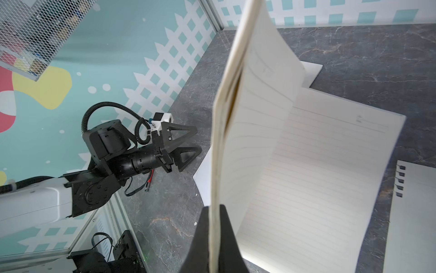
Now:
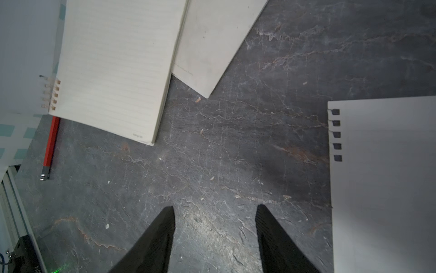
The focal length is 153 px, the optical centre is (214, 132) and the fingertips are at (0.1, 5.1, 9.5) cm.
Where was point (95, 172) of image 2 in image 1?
[186, 188]
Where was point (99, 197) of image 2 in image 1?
[189, 204]
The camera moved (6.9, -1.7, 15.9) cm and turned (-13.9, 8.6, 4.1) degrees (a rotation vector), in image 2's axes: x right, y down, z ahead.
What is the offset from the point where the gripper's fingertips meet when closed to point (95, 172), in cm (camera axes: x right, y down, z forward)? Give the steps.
Same point in image 1: (186, 188)
Lens distortion: small
Without the rotation = (186, 188) rotated by (13.9, -8.6, -4.1) degrees = (166, 152)
Shift in x = 166 - 95 = 71 px
Pixels from centre = 166 - 214 = -48 px
Depth = (focal length * move right - pixels from centre * move ahead) / shift = (153 * 6.9 - (-48) * 15.9) / 71 = (1055.7 - (-763.2)) / 71 = 1818.9 / 71 = 25.6 cm
Right of the camera: about -20.0 cm
Down from the camera: about 6.2 cm
Offset = (right, down, depth) - fingertips = (-20.0, 6.2, 25.6) - (0.1, 5.1, 9.5) = (-20.1, 1.1, 16.1) cm
Would closing now pinch that exact spot? no
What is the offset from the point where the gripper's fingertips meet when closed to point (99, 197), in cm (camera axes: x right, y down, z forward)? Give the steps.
Same point in image 1: (189, 204)
Lens distortion: small
Without the rotation = (189, 204) rotated by (13.9, -8.6, -4.1) degrees = (171, 166)
Shift in x = 171 - 99 = 72 px
Pixels from centre = 171 - 214 = -43 px
Depth = (focal length * move right - pixels from centre * move ahead) / shift = (153 * 6.9 - (-43) * 15.9) / 72 = (1055.7 - (-683.7)) / 72 = 1739.4 / 72 = 24.2 cm
Right of the camera: about -18.3 cm
Down from the camera: about 9.7 cm
Offset = (right, down, depth) - fingertips = (-18.3, 9.7, 24.2) - (0.1, 5.1, 9.5) = (-18.4, 4.6, 14.7) cm
Would closing now pinch that exact spot? no
